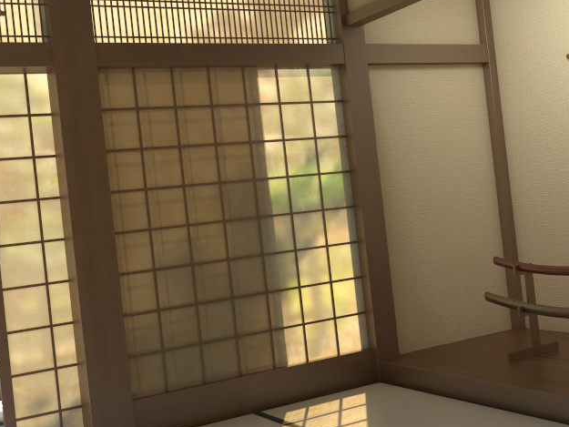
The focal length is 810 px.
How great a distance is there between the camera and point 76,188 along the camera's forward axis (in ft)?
15.2

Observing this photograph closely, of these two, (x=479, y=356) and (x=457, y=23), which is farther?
(x=457, y=23)

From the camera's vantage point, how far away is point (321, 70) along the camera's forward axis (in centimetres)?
564

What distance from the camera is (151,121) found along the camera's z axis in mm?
4986

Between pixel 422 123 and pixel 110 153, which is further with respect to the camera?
pixel 422 123

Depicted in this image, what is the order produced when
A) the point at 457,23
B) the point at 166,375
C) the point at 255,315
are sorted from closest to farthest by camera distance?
the point at 166,375, the point at 255,315, the point at 457,23

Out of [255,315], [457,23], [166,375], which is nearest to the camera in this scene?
[166,375]

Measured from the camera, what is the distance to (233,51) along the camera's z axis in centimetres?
520

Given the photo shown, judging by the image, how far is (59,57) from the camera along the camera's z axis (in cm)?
462

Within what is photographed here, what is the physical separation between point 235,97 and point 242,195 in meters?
0.64

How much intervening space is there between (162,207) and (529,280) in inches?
95.4

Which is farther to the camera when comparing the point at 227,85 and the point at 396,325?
the point at 396,325

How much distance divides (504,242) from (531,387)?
2005 millimetres

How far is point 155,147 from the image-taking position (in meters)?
4.98

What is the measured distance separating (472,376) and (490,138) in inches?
86.2

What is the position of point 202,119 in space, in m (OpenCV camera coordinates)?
(-0.53, -0.60, 5.16)

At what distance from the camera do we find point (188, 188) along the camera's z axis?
5.09 metres

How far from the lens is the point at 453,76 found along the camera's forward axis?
6.23 m

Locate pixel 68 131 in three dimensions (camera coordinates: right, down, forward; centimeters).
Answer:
(-125, -47, 462)

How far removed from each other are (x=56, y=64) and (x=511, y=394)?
321 cm

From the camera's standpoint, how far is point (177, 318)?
197 inches

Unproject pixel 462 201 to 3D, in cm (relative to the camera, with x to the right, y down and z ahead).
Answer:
(135, -9, 621)

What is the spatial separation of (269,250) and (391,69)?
1.68 metres
